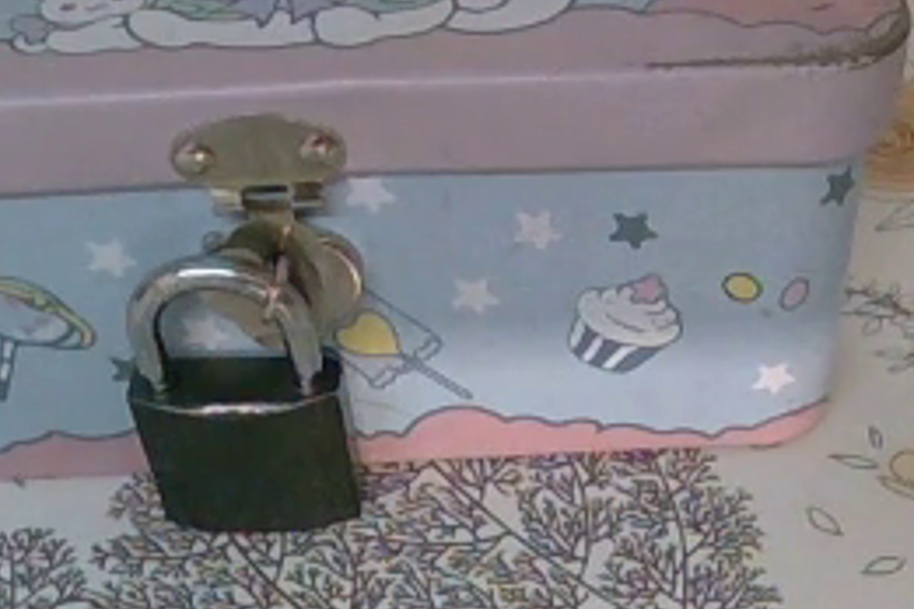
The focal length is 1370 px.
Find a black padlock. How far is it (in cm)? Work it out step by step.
Pixel: (246, 446)
Endpoints: (131, 409), (342, 377)
Size in pixels = sqrt((342 - 131)^2 + (409 - 377)^2) = 213 px
Real size ≈ 3.1 cm
Distance = focal length * real size / size in pixels = 1370 * 3.1 / 213 = 19.9 cm
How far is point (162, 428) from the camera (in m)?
0.205
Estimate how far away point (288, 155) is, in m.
0.180
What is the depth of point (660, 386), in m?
0.219
